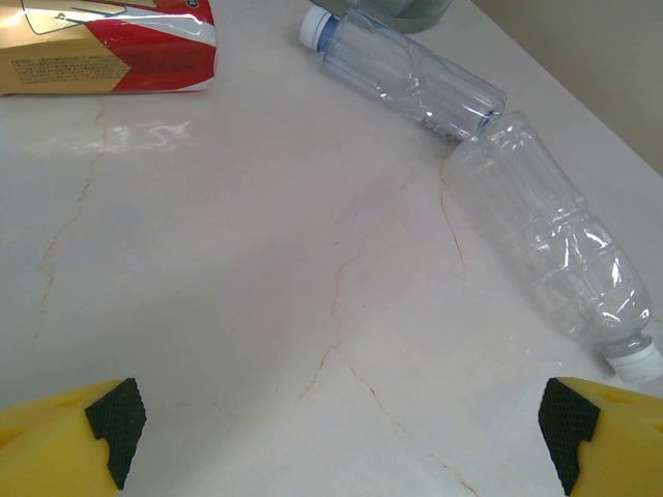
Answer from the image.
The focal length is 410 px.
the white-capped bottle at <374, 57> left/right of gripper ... right
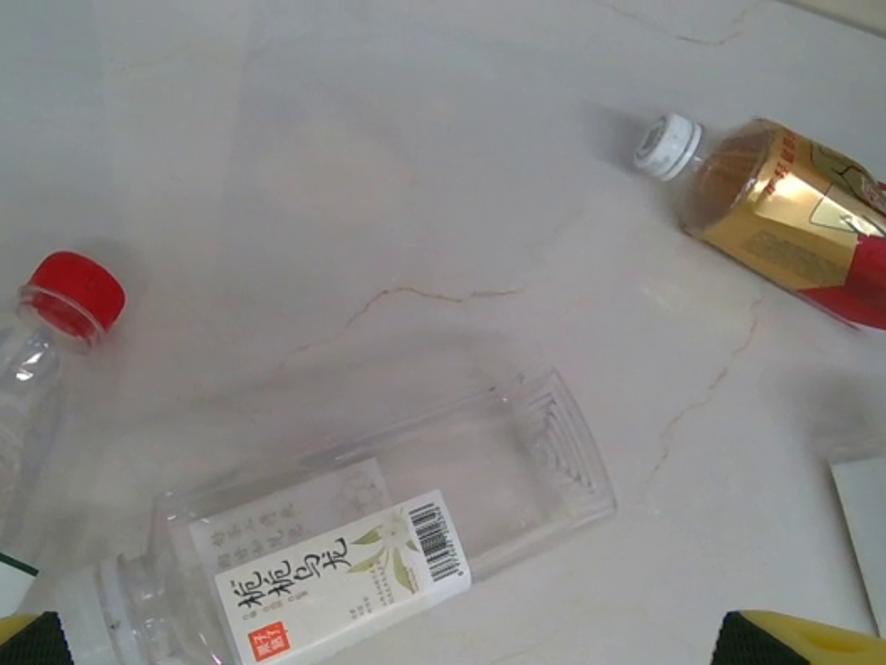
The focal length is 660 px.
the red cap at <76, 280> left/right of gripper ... left
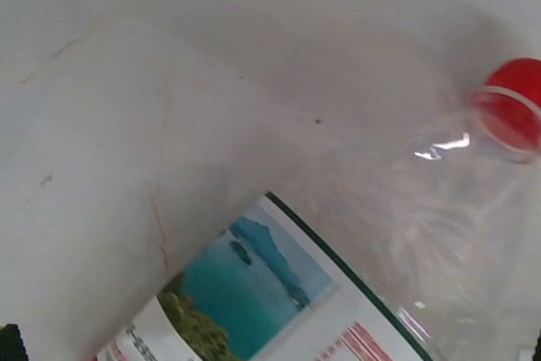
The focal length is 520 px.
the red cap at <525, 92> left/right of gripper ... right
